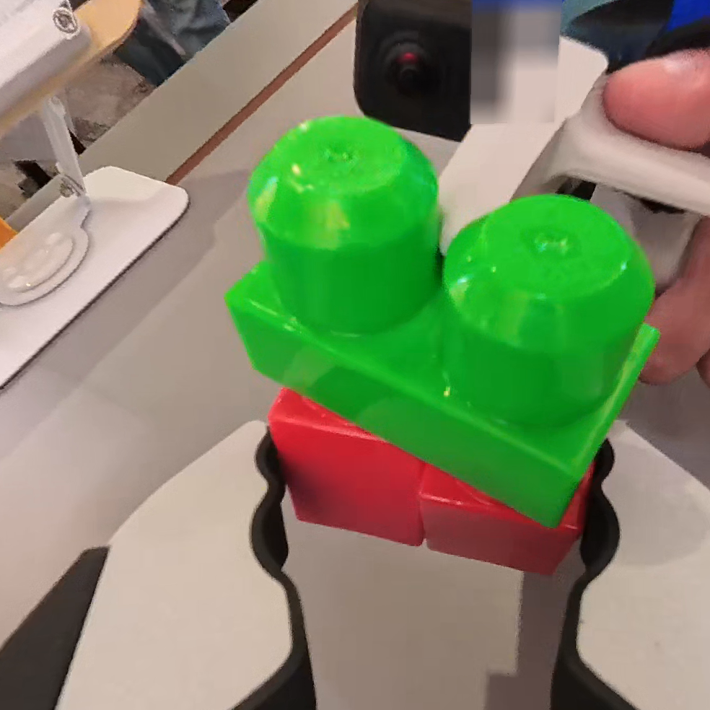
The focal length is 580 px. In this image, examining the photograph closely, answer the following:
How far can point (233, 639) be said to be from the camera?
0.072 meters

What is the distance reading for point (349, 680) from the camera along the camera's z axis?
0.700ft

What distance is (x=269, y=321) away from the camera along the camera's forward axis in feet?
0.303

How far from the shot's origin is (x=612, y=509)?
88 millimetres

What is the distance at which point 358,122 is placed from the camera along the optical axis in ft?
0.279

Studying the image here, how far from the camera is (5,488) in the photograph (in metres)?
0.380

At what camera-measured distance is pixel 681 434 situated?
0.221m

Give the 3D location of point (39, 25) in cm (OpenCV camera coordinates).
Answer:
(-17.0, -17.6, 40.1)

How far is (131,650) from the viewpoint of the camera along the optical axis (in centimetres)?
7.2

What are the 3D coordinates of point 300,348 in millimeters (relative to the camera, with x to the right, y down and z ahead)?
(-7, 0, 92)

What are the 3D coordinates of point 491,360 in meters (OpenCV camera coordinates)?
(0.017, 0.001, 0.071)

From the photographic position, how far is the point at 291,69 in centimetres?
60.1
